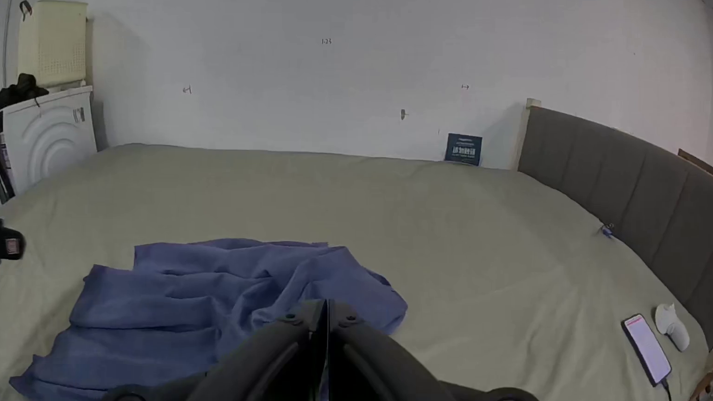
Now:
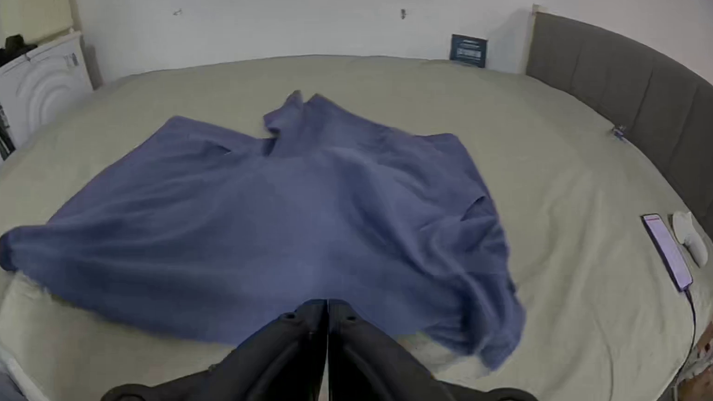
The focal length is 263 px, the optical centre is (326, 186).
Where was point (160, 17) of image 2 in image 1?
[169, 90]
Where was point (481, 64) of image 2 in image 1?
[475, 162]
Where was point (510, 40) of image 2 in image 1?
[504, 136]
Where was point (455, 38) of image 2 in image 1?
[451, 137]
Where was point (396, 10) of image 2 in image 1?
[396, 110]
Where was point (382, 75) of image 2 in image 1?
[379, 186]
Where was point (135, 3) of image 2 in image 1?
[147, 71]
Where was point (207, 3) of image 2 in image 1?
[215, 85]
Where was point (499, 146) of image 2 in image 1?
[488, 276]
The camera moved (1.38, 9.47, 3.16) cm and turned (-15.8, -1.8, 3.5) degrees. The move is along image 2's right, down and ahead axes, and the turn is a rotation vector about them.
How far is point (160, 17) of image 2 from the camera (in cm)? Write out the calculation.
Same point in image 1: (169, 90)
Lens distortion: too large to triangulate
Depth by eye ≈ 88.4 cm
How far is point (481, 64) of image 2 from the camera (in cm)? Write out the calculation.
Same point in image 1: (475, 162)
Lens distortion: too large to triangulate
Depth by eye ≈ 96.0 cm
